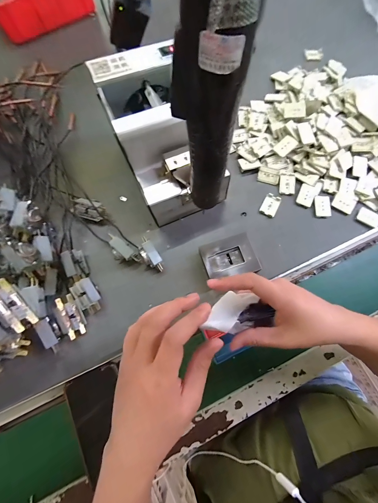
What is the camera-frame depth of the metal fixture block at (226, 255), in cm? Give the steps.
Edge pixels: (204, 267), (253, 251)
Actual size parallel to the image plane: about 8.2 cm
Size in pixels = sqrt((253 - 204)^2 + (267 - 251)^2) = 52 px
Focal length: about 230 px
Distance from the camera = focal length * actual size / size in pixels = 230 * 8.2 / 52 = 36.3 cm
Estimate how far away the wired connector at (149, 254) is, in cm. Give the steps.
Edge pixels: (142, 238), (163, 270)
Actual size parallel to the image plane: about 5.7 cm
Size in pixels = sqrt((163 - 142)^2 + (270 - 238)^2) = 38 px
Distance from the camera = focal length * actual size / size in pixels = 230 * 5.7 / 38 = 34.5 cm
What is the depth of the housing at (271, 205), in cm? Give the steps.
Edge pixels: (278, 196), (267, 217)
Actual size parallel to the image plane: about 4.1 cm
Size in pixels = sqrt((278 - 267)^2 + (217 - 196)^2) = 24 px
Distance from the camera = focal length * actual size / size in pixels = 230 * 4.1 / 24 = 39.3 cm
